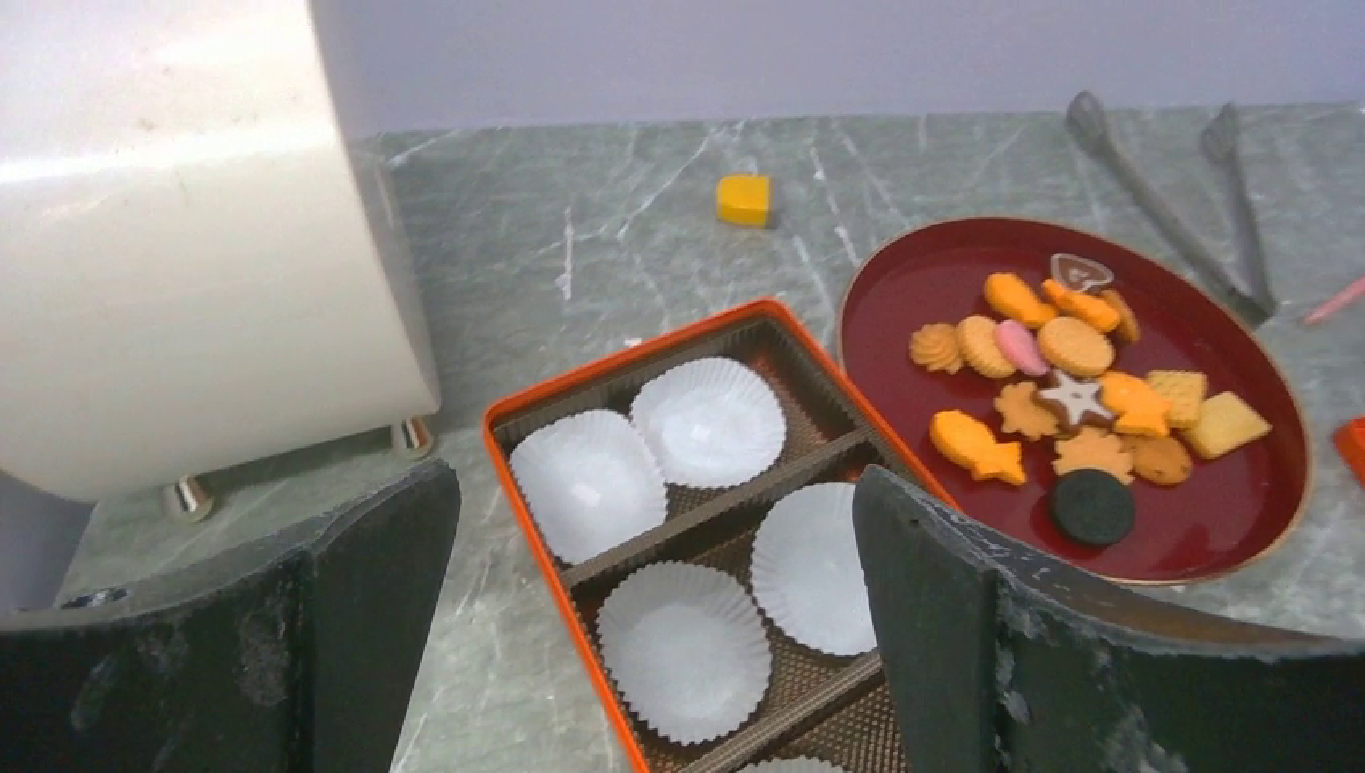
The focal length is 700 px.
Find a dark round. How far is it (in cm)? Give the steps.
Pixel: (1092, 500)
Endpoints: (1051, 508), (1134, 508)
Apparent size = 1134 - 1051 = 83 px
Actual size: about 4.7 cm
Distance from the camera = focal length * actual size / apparent size = 700 * 4.7 / 83 = 39.6 cm
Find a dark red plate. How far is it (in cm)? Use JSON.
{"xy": [1216, 522], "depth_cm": 41.9}
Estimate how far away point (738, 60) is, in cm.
62.3
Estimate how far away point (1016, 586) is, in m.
0.081
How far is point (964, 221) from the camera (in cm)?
54.4
